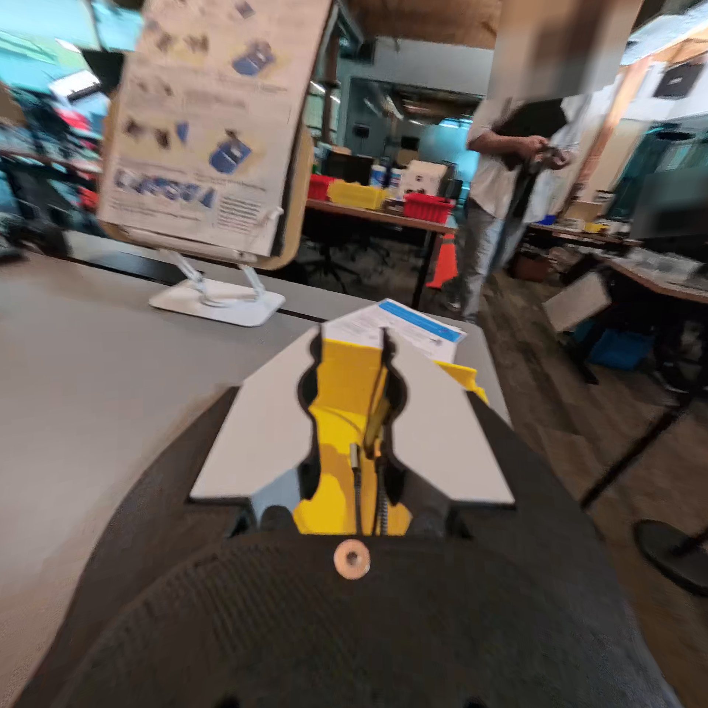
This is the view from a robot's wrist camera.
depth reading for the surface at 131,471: 29.7 cm
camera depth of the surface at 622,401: 185.5 cm
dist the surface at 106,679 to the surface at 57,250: 98.0 cm
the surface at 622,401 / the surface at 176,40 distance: 252.6 cm
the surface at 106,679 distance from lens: 3.8 cm
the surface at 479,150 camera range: 175.5 cm
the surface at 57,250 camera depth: 69.9 cm
